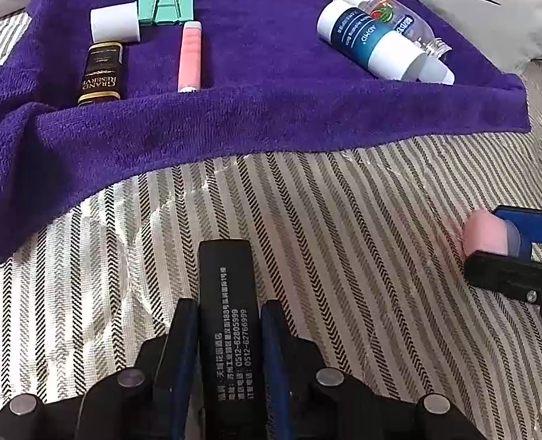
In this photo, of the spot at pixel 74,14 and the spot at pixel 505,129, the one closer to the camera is the spot at pixel 74,14.
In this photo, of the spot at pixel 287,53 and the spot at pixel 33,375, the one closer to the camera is the spot at pixel 33,375.
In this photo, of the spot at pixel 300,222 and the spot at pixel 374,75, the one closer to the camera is the spot at pixel 300,222.
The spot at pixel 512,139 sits twenty-three centimetres from the camera.
